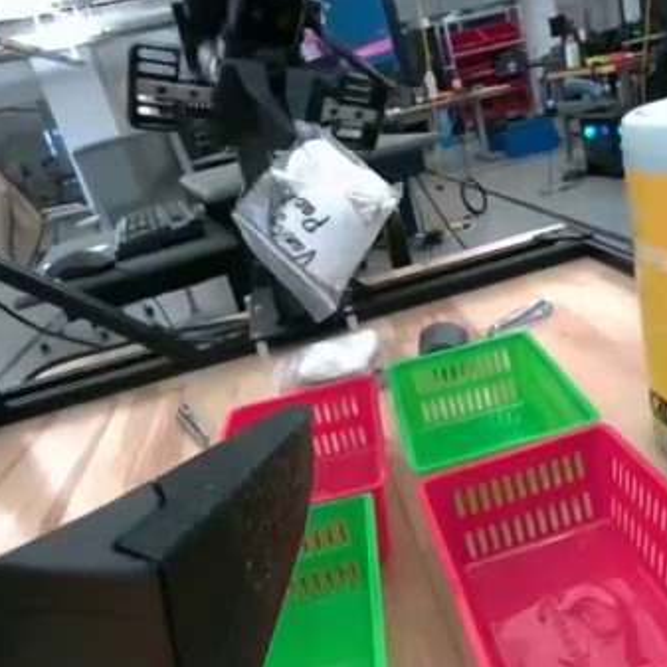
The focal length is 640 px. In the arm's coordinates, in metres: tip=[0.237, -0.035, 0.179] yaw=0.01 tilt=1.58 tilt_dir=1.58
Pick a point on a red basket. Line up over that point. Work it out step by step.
Red basket: pixel (582, 592)
Spot straight below the gripper: below the picture
Gap right in the picture ≈ 0.027 m
Gap up in the picture ≈ 0.163 m
Picture right, in the arm's axes = (cos(yaw), sin(yaw)) = (cos(0.01), sin(0.01)) = (1.000, 0.010)
Picture up, in the arm's axes = (-sin(yaw), cos(yaw)) = (-0.010, 1.000)
Move = gap right · picture right + gap up · picture up = 0.027 · (1.000, 0.010) + 0.163 · (-0.010, 1.000) = (0.025, 0.163) m
New position = tip + move = (0.237, -0.035) + (0.025, 0.163) = (0.262, 0.128) m
Distance to move = √(0.025² + 0.163²) = 0.165 m
Already lined up (within 0.02 m)? 0.165 ≥ 0.02, so no
